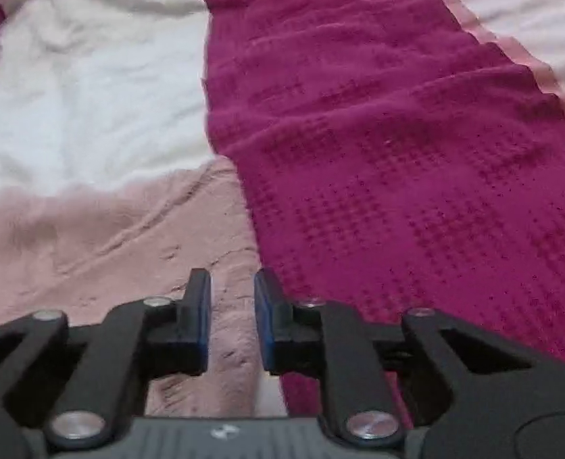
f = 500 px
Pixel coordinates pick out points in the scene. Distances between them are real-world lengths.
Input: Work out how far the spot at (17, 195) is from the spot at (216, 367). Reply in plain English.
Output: Looks like 7.4 inches.
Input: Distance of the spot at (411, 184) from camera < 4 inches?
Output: No.
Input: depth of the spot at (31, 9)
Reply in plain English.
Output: The spot at (31, 9) sits about 20.4 inches away.
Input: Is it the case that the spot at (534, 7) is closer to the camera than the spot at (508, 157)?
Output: No.
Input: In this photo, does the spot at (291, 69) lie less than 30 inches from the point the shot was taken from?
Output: Yes.
